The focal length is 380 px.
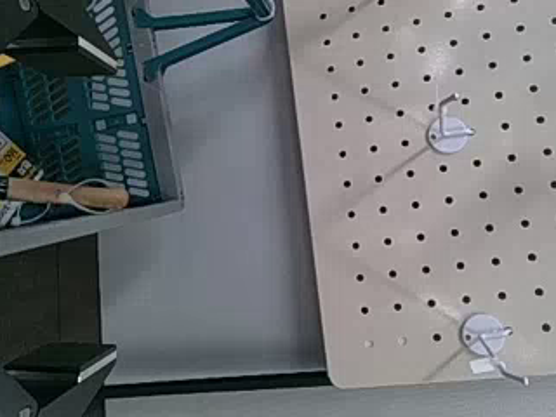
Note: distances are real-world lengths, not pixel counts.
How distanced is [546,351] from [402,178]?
0.184m

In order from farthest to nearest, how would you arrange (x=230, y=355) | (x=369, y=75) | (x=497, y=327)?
(x=230, y=355) > (x=369, y=75) > (x=497, y=327)

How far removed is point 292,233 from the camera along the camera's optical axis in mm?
388

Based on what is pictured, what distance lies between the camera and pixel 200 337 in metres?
0.400

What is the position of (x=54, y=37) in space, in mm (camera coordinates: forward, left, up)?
(115, 66, 51)

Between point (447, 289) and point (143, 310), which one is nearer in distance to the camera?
point (447, 289)

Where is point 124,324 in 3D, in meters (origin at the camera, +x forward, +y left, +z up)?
(0.424, 0.170, -0.128)

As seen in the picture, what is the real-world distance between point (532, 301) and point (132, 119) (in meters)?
0.393

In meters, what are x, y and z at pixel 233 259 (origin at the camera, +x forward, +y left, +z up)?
(0.401, 0.046, -0.054)

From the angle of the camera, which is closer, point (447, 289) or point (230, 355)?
point (447, 289)

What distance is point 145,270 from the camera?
42.4cm

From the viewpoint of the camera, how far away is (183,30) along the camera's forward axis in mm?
449

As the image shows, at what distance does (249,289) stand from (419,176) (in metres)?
0.203

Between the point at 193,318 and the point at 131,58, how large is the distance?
10.40 inches

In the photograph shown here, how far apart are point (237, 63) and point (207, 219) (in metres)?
0.179

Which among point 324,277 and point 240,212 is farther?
point 240,212

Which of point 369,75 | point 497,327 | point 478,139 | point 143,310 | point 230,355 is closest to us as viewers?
point 497,327

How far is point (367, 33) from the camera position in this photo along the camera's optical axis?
0.362m

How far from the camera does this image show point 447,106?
33.4 cm

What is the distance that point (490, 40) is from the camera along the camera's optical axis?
33.1 centimetres

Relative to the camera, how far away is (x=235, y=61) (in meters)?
0.428

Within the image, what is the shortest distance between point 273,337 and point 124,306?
174 millimetres

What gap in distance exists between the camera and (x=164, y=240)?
16.64 inches
